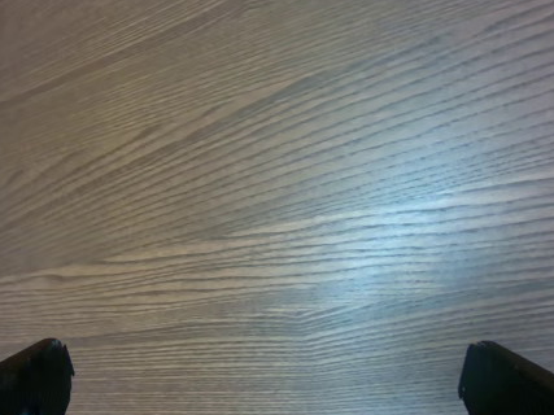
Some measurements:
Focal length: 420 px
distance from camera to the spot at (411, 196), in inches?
12.6 inches.
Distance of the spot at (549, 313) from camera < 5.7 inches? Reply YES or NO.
NO.
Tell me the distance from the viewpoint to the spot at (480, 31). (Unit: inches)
12.5 inches.
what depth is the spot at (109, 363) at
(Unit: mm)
401 millimetres.
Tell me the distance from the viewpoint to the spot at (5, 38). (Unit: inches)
19.9 inches.
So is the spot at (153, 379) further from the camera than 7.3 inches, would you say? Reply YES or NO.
YES.
